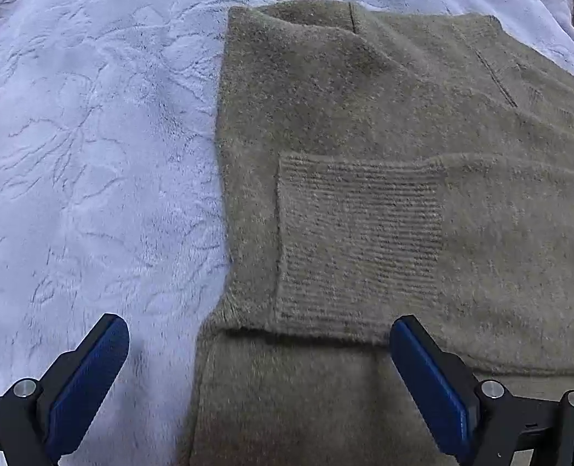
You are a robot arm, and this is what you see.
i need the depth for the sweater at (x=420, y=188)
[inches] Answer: 5.8 in.
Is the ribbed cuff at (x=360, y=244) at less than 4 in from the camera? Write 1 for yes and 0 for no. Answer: 0
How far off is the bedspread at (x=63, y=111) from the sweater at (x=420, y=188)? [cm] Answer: 19.4 cm.
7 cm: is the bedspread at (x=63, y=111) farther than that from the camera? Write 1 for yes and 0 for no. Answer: 1
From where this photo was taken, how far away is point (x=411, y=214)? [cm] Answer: 14.4 cm.
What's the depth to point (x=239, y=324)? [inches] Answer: 5.0 in.
